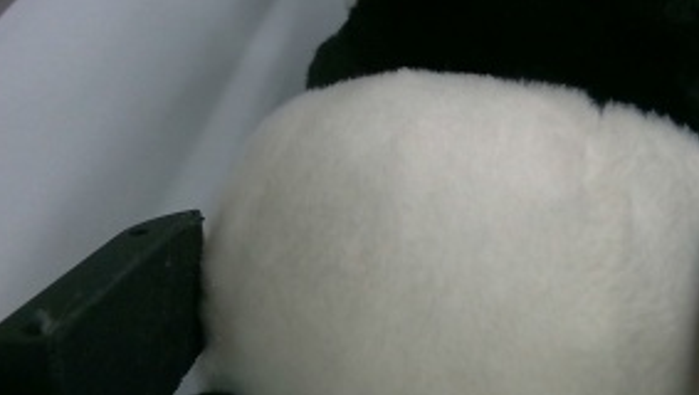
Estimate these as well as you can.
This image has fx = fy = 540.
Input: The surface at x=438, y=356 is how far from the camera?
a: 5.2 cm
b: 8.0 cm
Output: b: 8.0 cm
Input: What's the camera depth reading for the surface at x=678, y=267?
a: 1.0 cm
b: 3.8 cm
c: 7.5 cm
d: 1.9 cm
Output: c: 7.5 cm
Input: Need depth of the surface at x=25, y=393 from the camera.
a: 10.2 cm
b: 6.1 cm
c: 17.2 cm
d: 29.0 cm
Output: b: 6.1 cm
